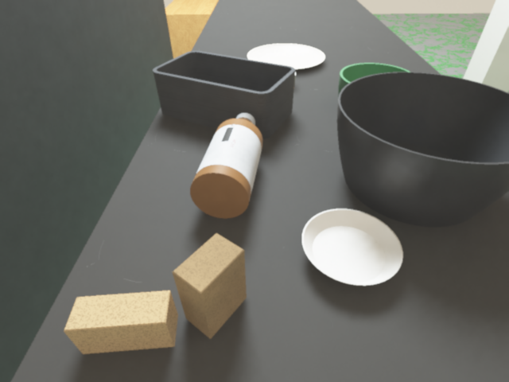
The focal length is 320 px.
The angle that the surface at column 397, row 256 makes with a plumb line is 35 deg.
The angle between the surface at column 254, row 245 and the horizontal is 0 deg.
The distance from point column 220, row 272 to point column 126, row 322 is 0.079m.
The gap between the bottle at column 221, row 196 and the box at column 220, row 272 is 0.083m.
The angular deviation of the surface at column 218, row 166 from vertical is 88 deg.
